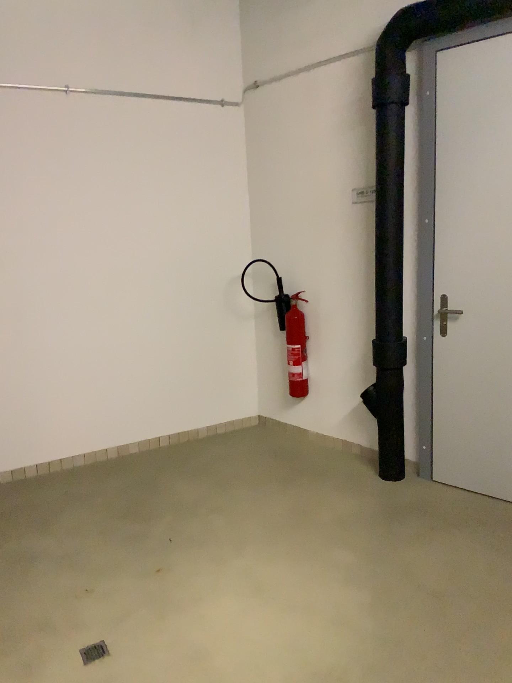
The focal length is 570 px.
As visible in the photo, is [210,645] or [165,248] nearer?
[210,645]

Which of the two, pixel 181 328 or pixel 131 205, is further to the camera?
pixel 181 328

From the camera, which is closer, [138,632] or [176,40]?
[138,632]

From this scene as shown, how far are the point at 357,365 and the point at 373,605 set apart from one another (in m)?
1.68

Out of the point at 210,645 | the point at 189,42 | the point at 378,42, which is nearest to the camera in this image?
the point at 210,645

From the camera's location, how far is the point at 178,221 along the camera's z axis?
391 cm

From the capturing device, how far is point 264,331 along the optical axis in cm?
425

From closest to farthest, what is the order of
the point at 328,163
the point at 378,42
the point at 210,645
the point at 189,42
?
the point at 210,645 < the point at 378,42 < the point at 328,163 < the point at 189,42

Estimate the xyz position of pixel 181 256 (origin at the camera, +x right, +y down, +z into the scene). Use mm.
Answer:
(-513, -543, 3953)

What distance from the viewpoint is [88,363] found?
12.2 feet

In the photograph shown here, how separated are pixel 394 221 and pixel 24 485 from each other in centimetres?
268

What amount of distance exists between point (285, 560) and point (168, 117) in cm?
283

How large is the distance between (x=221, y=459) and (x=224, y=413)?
0.59 m

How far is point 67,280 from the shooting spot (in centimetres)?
359

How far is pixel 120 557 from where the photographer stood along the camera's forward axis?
8.75ft

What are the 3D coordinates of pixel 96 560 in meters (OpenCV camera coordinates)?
(-0.74, 1.06, 2.65)

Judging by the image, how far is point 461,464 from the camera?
3.14m

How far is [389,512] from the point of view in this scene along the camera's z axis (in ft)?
9.68

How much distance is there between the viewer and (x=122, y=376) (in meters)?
3.87

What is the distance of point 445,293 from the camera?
3051mm

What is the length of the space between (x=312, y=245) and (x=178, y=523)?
6.31ft

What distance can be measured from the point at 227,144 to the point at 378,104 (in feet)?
4.42

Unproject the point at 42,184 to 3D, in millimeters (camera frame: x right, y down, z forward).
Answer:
(-1288, -909, 3439)
